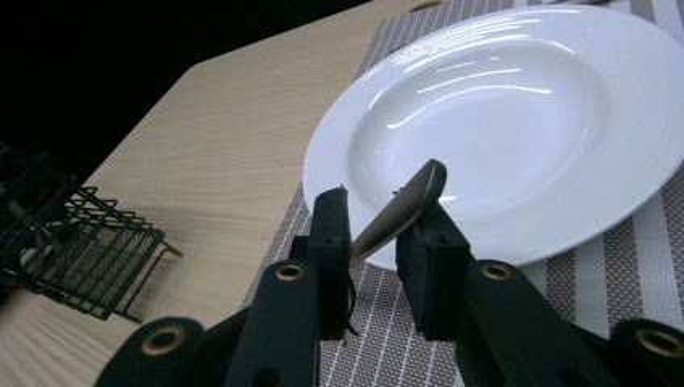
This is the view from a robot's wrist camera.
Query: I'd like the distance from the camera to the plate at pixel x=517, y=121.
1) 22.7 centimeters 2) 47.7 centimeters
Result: 1) 22.7 centimeters
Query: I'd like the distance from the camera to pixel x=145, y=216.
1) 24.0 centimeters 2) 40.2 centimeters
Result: 2) 40.2 centimeters
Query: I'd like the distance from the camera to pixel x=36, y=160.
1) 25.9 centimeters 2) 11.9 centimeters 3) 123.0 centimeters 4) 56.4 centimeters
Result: 1) 25.9 centimeters
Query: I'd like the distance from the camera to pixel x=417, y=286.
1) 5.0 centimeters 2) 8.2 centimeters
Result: 2) 8.2 centimeters
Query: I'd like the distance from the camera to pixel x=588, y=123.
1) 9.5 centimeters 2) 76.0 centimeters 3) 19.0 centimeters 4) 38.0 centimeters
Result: 3) 19.0 centimeters
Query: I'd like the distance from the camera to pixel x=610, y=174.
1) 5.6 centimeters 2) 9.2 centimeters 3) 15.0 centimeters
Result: 3) 15.0 centimeters
